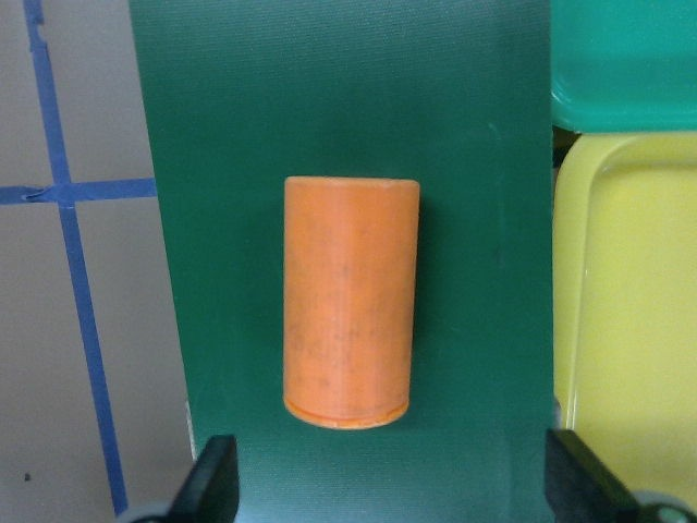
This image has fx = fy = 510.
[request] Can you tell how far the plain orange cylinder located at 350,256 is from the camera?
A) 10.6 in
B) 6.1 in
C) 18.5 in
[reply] B) 6.1 in
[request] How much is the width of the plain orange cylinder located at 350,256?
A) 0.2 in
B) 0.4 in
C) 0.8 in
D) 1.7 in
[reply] D) 1.7 in
